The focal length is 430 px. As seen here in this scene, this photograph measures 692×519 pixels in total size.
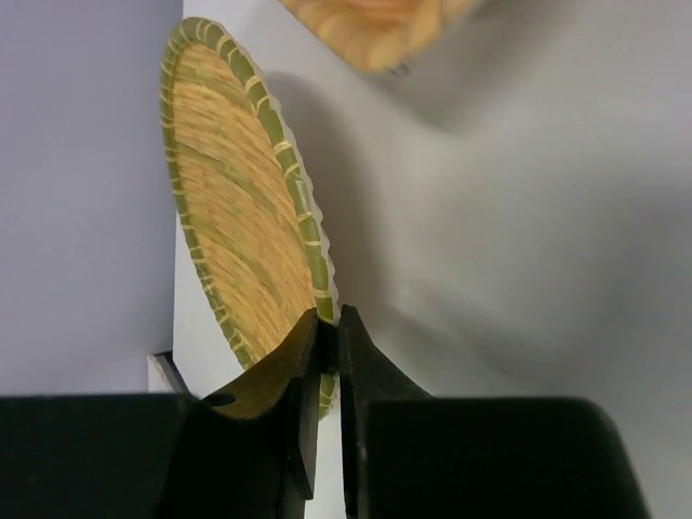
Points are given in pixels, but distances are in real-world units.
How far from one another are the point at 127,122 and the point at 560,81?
1.229 feet

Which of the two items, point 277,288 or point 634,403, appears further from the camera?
point 277,288

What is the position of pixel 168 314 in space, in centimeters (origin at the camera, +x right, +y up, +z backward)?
(-19.9, -5.7, -47.0)

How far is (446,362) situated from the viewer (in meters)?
0.140

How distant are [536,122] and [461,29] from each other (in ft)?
0.124

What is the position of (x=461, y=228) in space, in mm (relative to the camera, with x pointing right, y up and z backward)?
(34, 10, -130)

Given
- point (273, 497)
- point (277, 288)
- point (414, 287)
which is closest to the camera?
point (273, 497)

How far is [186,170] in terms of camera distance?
0.239 metres

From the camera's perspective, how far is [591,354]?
103 mm

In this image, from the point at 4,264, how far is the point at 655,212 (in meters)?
0.451

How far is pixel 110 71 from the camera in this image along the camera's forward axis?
35.1 centimetres

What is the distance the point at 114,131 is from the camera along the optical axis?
0.370 m

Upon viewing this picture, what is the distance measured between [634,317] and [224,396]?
0.292 ft

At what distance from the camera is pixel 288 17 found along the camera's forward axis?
19.3 centimetres

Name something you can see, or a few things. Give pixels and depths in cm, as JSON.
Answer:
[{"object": "green-rimmed plate", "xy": [231, 216], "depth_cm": 21.6}]

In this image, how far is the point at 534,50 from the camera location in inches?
4.18

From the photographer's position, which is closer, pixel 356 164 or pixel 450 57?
pixel 450 57

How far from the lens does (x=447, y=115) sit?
5.08 inches
